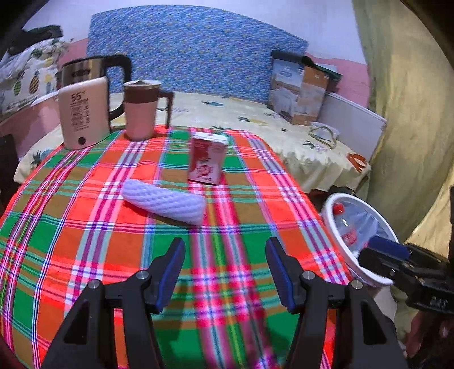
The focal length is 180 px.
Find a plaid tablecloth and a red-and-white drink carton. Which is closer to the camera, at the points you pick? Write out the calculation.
Plaid tablecloth: at (84, 241), depth ≈ 15.1 cm
Red-and-white drink carton: at (206, 159), depth ≈ 25.8 cm
Comparison: 15.1 < 25.8
Closer to the camera: plaid tablecloth
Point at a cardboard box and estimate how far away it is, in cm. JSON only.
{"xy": [298, 88], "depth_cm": 102.1}
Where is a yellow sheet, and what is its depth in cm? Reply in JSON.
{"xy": [255, 119], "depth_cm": 98.8}
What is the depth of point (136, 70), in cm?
98.1
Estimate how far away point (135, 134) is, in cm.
34.9
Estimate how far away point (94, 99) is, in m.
0.263
